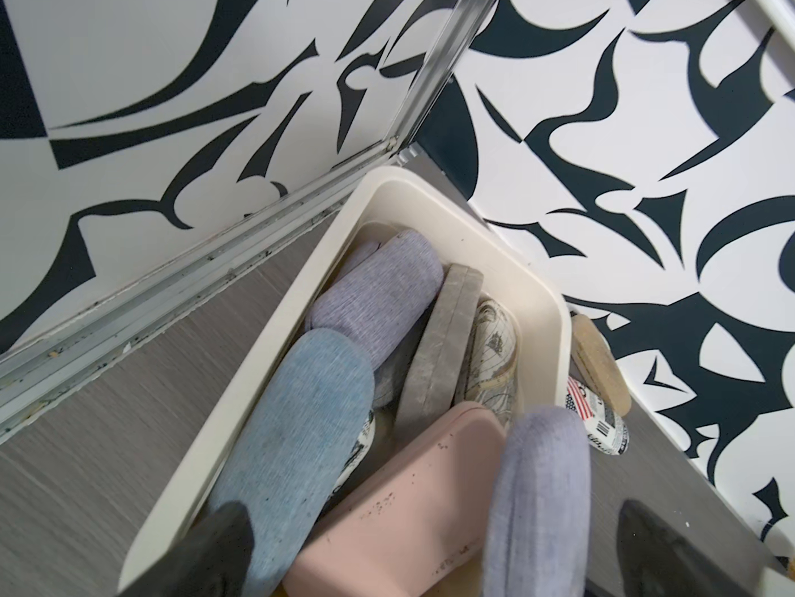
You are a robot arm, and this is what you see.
fingers-to-pink case seen at (404, 531) vertical offset, gripper frame: 126 mm down
approach-axis distance from fingertips to the pink case seen at (404, 531): 85 mm
the pink case seen at (404, 531) left or right of hand: Left
